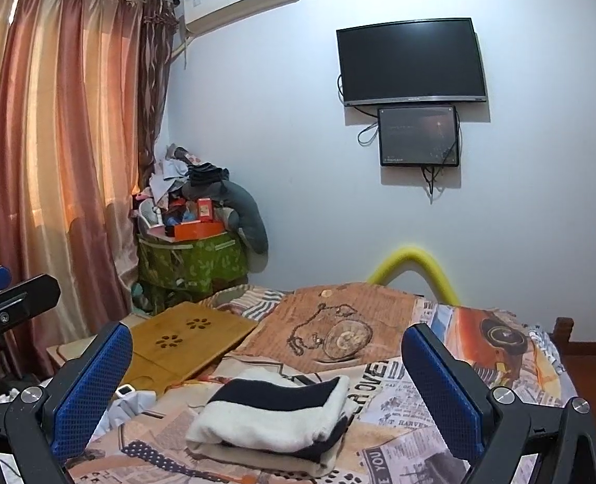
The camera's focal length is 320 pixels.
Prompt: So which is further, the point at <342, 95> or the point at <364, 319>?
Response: The point at <342, 95>.

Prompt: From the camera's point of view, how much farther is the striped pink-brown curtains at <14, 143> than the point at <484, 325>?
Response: 357 mm.

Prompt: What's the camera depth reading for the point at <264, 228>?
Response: 1905 mm.

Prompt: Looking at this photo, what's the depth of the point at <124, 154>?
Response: 1812 mm.

